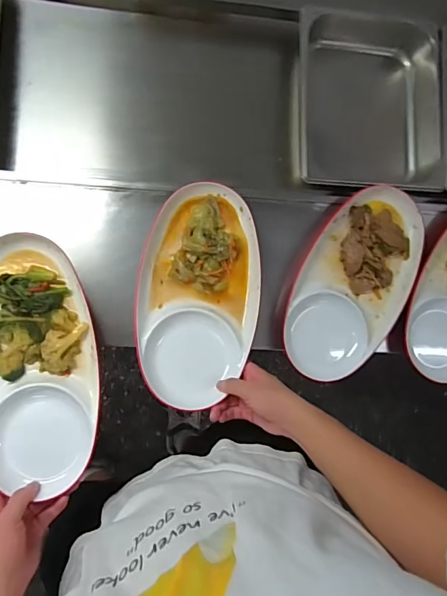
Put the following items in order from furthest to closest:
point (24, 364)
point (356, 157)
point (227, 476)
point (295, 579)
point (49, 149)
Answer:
1. point (356, 157)
2. point (49, 149)
3. point (24, 364)
4. point (227, 476)
5. point (295, 579)

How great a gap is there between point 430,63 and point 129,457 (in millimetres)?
1275

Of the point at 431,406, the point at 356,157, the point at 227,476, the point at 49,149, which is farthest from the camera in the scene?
the point at 431,406

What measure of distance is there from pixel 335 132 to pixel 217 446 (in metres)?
0.664

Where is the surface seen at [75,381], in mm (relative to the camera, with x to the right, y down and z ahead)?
(-198, 111, 594)

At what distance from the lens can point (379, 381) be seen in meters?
1.521

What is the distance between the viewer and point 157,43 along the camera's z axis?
2.671 ft

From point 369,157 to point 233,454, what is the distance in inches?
24.66

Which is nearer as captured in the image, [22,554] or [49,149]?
[22,554]

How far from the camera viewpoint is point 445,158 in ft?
2.529

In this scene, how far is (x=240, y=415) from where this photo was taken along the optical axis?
62.4cm

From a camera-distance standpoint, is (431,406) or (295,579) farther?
(431,406)

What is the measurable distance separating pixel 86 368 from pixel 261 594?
1.249ft

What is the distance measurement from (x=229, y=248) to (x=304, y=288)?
140 millimetres

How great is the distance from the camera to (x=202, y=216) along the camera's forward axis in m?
0.695

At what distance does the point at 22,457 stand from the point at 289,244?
1.718 ft

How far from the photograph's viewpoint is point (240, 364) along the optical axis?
632 mm

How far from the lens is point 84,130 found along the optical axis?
0.822 m

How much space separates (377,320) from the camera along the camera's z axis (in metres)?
0.732

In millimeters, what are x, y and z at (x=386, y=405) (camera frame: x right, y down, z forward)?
(559, 370, 1525)

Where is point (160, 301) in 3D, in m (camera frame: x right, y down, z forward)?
(-0.093, 0.005, 0.659)

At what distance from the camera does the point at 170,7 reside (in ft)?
2.638

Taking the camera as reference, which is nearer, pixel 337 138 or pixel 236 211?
pixel 236 211
